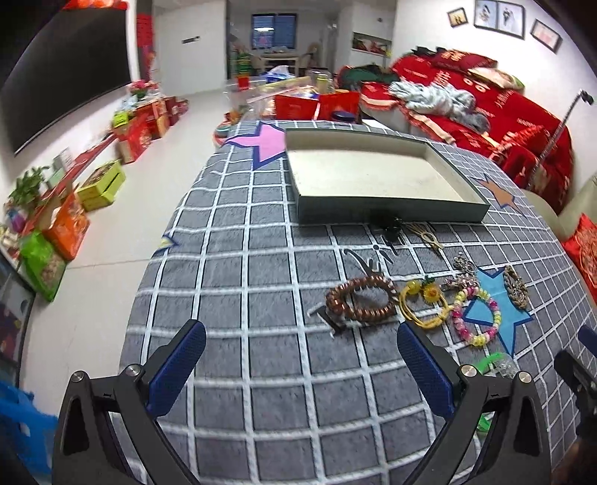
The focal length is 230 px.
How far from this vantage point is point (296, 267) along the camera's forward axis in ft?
0.684

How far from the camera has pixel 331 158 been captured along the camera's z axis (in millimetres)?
348

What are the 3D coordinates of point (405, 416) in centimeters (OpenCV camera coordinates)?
(7.6, 11.7, 12.4)

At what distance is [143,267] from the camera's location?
0.866 m

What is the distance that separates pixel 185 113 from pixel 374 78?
253.7cm

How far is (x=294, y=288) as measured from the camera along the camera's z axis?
0.194 m

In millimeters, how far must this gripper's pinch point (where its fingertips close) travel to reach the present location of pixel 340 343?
55

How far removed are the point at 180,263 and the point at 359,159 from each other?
31.4cm

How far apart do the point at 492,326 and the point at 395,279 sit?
0.120 metres

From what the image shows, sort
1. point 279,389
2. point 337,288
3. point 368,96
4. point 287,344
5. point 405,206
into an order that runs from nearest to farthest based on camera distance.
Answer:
point 279,389 → point 287,344 → point 337,288 → point 405,206 → point 368,96

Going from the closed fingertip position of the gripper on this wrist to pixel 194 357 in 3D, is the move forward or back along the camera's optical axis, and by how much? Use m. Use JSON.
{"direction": "back", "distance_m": 0.041}

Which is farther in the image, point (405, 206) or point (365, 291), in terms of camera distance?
point (405, 206)

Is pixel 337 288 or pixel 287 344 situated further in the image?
pixel 337 288

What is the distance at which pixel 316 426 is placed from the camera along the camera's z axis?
123 mm

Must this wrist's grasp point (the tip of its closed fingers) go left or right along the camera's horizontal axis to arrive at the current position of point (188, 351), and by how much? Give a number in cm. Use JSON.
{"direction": "left", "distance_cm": 4.8}

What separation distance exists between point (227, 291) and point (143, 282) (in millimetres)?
91

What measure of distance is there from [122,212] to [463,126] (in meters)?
2.312

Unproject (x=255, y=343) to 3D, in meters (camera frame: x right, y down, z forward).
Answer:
(-0.034, 0.065, 0.161)

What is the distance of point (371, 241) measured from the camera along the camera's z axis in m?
0.234

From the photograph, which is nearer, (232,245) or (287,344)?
(287,344)

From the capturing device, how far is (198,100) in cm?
304.5

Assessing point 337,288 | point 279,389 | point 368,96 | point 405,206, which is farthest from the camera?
point 368,96

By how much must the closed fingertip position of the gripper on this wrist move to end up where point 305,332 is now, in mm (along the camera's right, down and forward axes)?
(3, 24, 38)

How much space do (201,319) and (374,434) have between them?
0.158 m

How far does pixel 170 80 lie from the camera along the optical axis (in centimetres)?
289.3

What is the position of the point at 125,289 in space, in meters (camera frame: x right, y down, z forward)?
(-0.766, 0.147, 0.784)

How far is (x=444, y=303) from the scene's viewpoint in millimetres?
183
